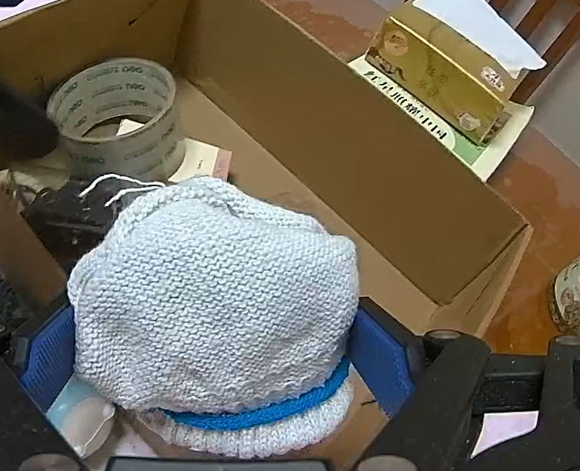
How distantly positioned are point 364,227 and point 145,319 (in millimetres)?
300

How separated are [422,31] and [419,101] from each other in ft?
0.208

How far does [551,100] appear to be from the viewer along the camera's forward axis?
1.187m

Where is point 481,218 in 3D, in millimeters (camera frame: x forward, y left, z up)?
(336, -117, 8)

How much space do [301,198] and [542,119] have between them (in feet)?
3.372

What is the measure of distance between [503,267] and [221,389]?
0.231m

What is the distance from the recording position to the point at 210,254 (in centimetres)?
11.5

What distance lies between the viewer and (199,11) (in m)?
0.387

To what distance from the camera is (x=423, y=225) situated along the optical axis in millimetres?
366

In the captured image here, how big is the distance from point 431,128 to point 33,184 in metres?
0.329

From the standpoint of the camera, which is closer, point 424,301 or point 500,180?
point 424,301

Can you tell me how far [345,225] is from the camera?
1.345 feet

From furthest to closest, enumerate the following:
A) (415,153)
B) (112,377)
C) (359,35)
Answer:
(359,35) > (415,153) > (112,377)

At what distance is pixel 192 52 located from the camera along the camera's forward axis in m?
0.415

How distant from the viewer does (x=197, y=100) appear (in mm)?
427

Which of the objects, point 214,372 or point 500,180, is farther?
point 500,180

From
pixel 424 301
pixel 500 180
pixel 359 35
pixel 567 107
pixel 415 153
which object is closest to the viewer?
pixel 415 153

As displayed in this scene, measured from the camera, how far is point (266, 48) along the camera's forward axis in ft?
1.213

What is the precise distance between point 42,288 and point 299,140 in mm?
217

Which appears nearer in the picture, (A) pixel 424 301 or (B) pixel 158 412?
(B) pixel 158 412

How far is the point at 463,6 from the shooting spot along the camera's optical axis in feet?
1.631

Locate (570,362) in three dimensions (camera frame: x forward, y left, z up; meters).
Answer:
(0.087, -0.047, -0.022)

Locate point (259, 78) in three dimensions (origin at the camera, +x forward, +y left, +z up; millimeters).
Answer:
(388, 20, 109)
